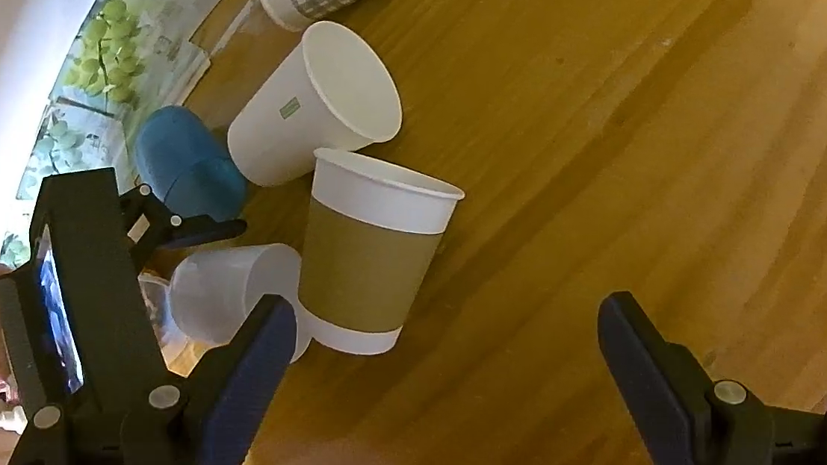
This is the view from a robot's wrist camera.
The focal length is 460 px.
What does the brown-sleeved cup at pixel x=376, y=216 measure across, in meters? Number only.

0.056

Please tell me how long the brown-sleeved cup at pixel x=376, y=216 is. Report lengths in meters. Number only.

0.092

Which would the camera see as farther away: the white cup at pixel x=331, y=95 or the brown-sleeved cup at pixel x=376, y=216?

white cup

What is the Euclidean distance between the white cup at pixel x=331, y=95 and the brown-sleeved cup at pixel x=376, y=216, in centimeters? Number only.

6.8

